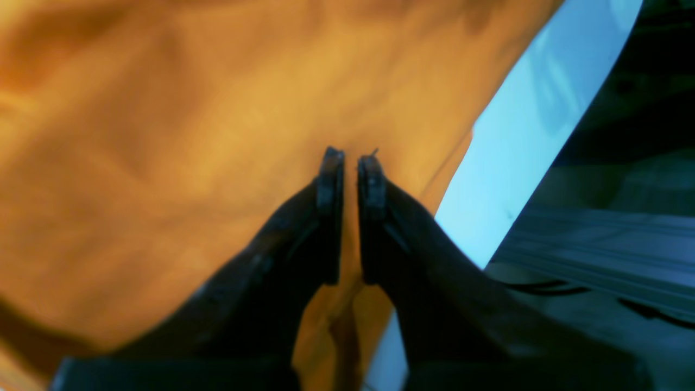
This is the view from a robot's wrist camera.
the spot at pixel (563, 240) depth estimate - 11.9 in
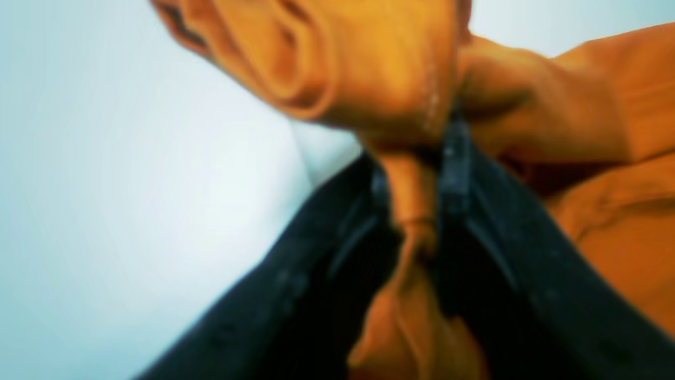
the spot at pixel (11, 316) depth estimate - 7.7 in
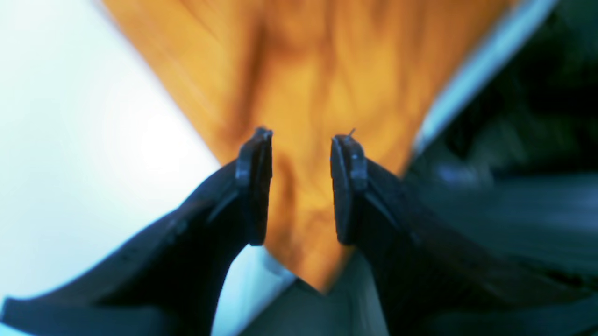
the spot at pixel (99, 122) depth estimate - 5.5 in
